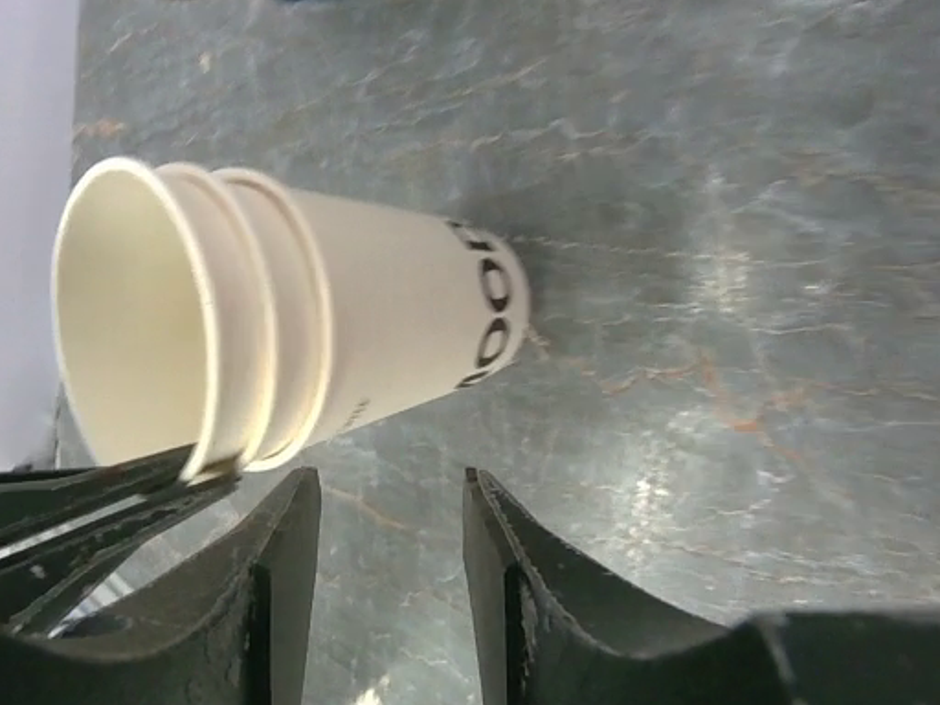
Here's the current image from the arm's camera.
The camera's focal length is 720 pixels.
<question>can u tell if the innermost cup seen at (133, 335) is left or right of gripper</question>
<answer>Left.</answer>
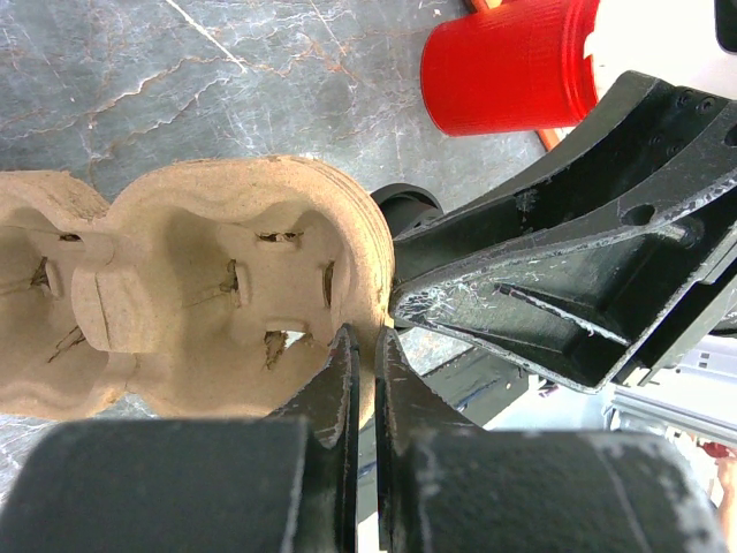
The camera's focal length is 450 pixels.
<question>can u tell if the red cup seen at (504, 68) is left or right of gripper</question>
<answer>Right.</answer>
